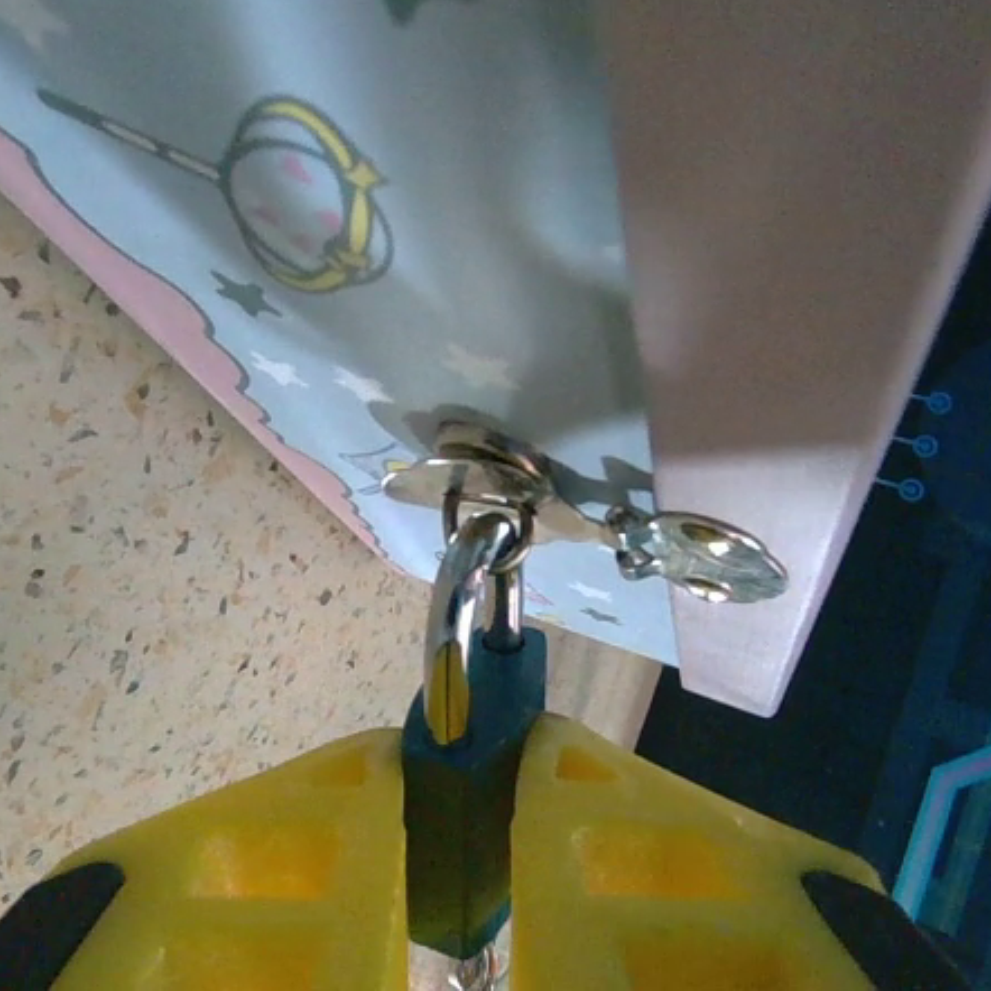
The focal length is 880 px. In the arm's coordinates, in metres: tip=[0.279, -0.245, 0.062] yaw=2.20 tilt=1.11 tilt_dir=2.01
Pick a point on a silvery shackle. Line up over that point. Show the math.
Silvery shackle: pixel (458, 613)
Going straight down, the gripper lands at: (103, 608)
Error right in the picture: about 0.003 m
Error up in the picture: about 0.021 m
Picture right, in the arm's axes = (cos(yaw), sin(yaw)) = (cos(2.20), sin(2.20)) = (-0.589, 0.808)
Picture up, in the arm's axes = (-sin(yaw), cos(yaw)) = (-0.808, -0.589)
Move = error right * picture right + error up * picture up = 0.003 * (-0.589, 0.808) + 0.021 * (-0.808, -0.589) = (-0.019, -0.010) m
Target = tip + move = (0.279, -0.245) + (-0.019, -0.010) = (0.260, -0.255) m
Length of the move = sqrt((-0.019)^2 + (-0.010)^2) = 0.021 m
Lined up before moving (within 0.02 m)? 0.021 >= 0.02, so no
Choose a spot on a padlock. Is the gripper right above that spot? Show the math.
Padlock: pixel (469, 776)
Going straight down, the gripper lands at: (103, 608)
Error right in the picture: about -0.006 m, ignoring height (the point only appears right of the landing spot because of the viewpoint)
Error up in the picture: about 0.011 m, ignoring height (the point only appears below the landing spot because of the viewpoint)
Picture right, in the arm's axes = (cos(yaw), sin(yaw)) = (cos(2.20), sin(2.20)) = (-0.589, 0.808)
Picture up, in the arm's axes = (-sin(yaw), cos(yaw)) = (-0.808, -0.589)
Move = error right * picture right + error up * picture up = -0.006 * (-0.589, 0.808) + 0.011 * (-0.808, -0.589) = (-0.005, -0.011) m
Target = tip + move = (0.279, -0.245) + (-0.005, -0.011) = (0.274, -0.256) m
Length of the move = sqrt((-0.005)^2 + (-0.011)^2) = 0.012 m
Lined up (within 0.02 m)? 0.012 < 0.02, so yes
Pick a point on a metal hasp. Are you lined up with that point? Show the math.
Metal hasp: pixel (480, 465)
Going straight down, the gripper lands at: (103, 608)
Error right in the picture: about 0.013 m
Error up in the picture: about 0.031 m
Picture right, in the arm's axes = (cos(yaw), sin(yaw)) = (cos(2.20), sin(2.20)) = (-0.589, 0.808)
Picture up, in the arm's axes = (-sin(yaw), cos(yaw)) = (-0.808, -0.589)
Move = error right * picture right + error up * picture up = 0.013 * (-0.589, 0.808) + 0.031 * (-0.808, -0.589) = (-0.033, -0.008) m
Target = tip + move = (0.279, -0.245) + (-0.033, -0.008) = (0.246, -0.253) m
Length of the move = sqrt((-0.033)^2 + (-0.008)^2) = 0.034 m
Lined up (within 0.02 m)? 0.034 >= 0.02, so no
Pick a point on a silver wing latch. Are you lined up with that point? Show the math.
Silver wing latch: pixel (698, 557)
Going straight down, the gripper lands at: (103, 608)
Error right in the picture: about 0.018 m
Error up in the picture: about 0.024 m
Picture right, in the arm's axes = (cos(yaw), sin(yaw)) = (cos(2.20), sin(2.20)) = (-0.589, 0.808)
Picture up, in the arm's axes = (-sin(yaw), cos(yaw)) = (-0.808, -0.589)
Move = error right * picture right + error up * picture up = 0.018 * (-0.589, 0.808) + 0.024 * (-0.808, -0.589) = (-0.030, 0.000) m
Target = tip + move = (0.279, -0.245) + (-0.030, 0.000) = (0.249, -0.245) m
Length of the move = sqrt((-0.030)^2 + 0.000^2) = 0.030 m
Lined up (within 0.02 m)? 0.030 >= 0.02, so no
